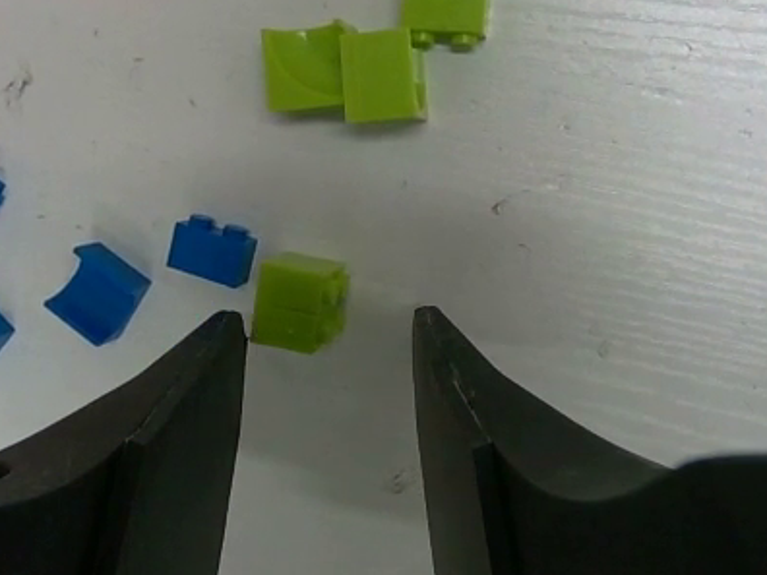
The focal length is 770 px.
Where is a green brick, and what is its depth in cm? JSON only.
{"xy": [382, 70], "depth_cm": 13.7}
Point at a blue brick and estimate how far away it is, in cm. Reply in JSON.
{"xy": [219, 254], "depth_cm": 15.6}
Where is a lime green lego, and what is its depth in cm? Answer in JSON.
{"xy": [301, 297], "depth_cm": 14.5}
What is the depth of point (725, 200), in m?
0.139
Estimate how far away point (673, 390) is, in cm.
14.4
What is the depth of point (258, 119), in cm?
15.9
